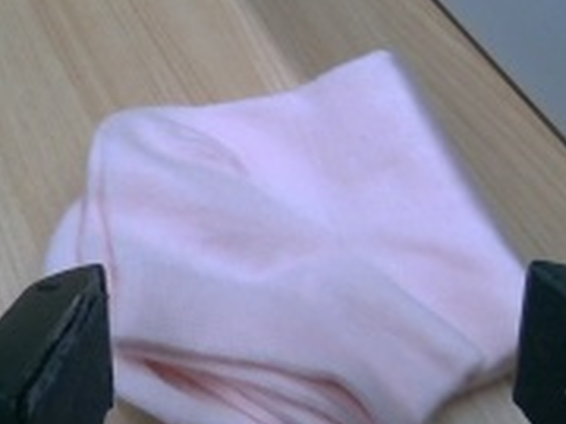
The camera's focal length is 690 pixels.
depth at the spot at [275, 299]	14cm.
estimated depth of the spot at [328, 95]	17cm.
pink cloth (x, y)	[300, 299]
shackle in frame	No.
